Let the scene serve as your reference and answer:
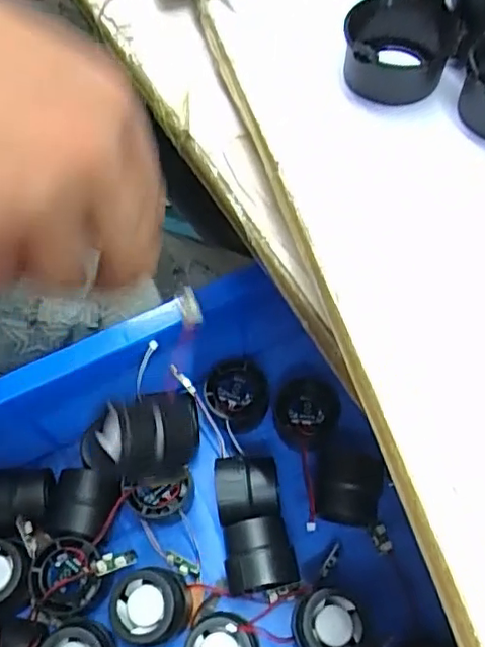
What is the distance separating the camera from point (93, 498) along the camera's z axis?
43.5 centimetres

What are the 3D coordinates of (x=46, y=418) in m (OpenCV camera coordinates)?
(-0.153, 0.074, 0.455)

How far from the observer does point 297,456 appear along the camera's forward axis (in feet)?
1.65

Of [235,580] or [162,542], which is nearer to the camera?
[235,580]

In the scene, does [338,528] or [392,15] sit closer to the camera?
[392,15]

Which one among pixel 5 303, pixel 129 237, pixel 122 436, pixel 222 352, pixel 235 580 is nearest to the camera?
pixel 129 237

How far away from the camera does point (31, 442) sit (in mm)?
471

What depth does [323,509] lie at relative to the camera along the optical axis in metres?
0.44

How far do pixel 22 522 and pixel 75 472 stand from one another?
0.169 feet

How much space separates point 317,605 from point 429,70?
1.133ft

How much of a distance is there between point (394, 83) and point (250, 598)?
37.1 cm

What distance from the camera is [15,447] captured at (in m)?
0.46

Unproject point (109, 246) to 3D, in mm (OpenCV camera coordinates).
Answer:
(-48, -28, 216)

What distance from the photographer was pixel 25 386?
41.4cm

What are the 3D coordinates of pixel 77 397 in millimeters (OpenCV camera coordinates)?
(-127, 57, 451)

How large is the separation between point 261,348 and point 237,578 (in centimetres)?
20.2

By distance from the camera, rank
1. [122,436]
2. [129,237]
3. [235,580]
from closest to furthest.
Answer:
[129,237] → [122,436] → [235,580]

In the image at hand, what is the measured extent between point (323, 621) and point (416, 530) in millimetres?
249

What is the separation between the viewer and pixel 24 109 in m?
0.17

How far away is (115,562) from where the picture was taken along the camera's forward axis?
41.8cm

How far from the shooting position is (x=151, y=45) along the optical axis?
0.44m

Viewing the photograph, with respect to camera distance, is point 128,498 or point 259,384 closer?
point 128,498

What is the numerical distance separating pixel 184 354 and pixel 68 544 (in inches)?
6.59
